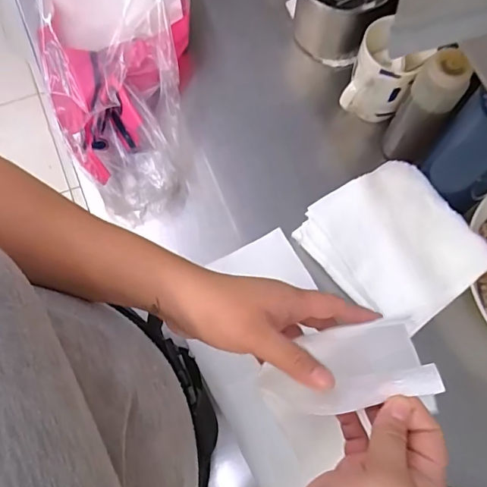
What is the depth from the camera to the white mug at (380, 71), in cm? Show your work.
Edge pixels: (392, 23), (338, 102)
Physical size across the line of sight: about 11.2 cm
Size in pixels = sqrt((392 - 338)^2 + (102 - 23)^2) = 96 px
Focal length: about 450 px
Distance = focal length * physical size / size in pixels = 450 * 11.2 / 96 = 52.5 cm
